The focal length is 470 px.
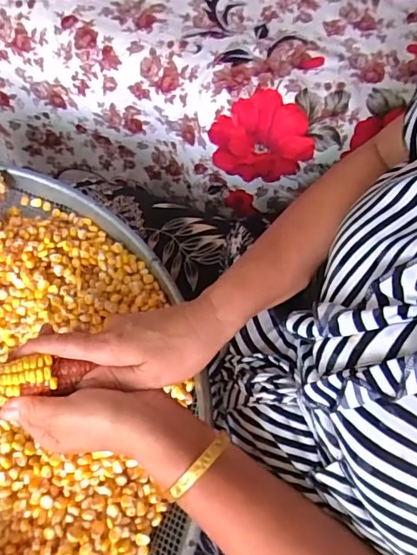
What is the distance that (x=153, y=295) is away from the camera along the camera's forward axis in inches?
17.35

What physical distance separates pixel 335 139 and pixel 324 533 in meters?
0.351

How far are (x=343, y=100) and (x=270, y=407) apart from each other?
1.020ft

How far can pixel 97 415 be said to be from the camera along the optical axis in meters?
0.305

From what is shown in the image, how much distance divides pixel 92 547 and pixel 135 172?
45.9 cm

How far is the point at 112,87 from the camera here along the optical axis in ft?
1.683

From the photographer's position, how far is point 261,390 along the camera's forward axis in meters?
0.349

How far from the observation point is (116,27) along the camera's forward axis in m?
0.502

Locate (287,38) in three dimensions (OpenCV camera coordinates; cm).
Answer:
(8.1, -24.6, 50.6)

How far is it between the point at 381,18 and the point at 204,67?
0.207m

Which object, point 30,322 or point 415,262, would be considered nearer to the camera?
point 415,262

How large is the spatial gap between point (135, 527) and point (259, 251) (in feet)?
0.778

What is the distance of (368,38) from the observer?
51.6 cm

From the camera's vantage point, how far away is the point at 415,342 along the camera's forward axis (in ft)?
0.801

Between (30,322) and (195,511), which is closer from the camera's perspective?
(195,511)

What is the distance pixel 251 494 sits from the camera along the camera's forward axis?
0.302m

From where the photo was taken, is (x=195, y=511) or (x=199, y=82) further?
(x=199, y=82)

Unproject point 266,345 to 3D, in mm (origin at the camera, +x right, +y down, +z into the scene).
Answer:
(45, 54, 375)

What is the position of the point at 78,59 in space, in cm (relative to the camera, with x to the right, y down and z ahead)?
(-13.8, -23.0, 50.6)

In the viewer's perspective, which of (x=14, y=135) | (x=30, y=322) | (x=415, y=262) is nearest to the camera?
(x=415, y=262)

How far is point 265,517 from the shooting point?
29.4cm

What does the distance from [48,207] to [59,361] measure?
0.704ft

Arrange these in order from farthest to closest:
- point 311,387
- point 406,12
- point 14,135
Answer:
point 14,135 → point 406,12 → point 311,387
